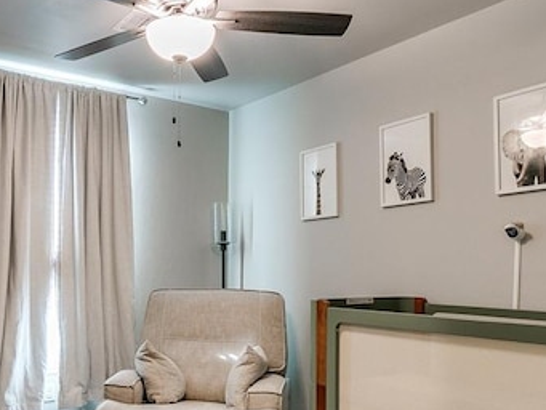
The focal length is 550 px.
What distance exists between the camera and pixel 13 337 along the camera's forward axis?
3.01 metres

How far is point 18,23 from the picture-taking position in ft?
8.91

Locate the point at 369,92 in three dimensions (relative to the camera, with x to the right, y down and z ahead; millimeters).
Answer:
(533, -628, 3291)

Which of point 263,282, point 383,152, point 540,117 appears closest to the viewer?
point 540,117

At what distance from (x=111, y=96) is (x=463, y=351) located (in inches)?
107

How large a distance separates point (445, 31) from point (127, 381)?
240cm

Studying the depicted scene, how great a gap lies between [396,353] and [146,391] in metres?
1.44

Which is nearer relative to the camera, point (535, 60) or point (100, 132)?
point (535, 60)

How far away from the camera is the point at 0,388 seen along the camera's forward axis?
2935mm

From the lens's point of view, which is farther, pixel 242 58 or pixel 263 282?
pixel 263 282

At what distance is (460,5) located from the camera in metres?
2.73

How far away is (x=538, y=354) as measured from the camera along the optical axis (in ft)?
5.49

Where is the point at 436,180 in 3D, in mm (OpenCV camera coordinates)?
(811, -113, 2897)

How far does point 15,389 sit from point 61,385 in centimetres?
27

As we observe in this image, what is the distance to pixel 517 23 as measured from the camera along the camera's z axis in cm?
265

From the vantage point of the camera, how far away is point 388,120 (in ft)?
10.4

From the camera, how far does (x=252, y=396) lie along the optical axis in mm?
2638

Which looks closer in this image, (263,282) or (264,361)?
(264,361)

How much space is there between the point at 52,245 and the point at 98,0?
150cm

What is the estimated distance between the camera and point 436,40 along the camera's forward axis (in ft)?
9.75

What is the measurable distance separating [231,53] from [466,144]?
1346 mm

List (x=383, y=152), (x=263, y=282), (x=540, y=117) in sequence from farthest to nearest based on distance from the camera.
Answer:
(x=263, y=282), (x=383, y=152), (x=540, y=117)

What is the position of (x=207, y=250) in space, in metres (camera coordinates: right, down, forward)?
(-0.50, 0.35, 4.10)
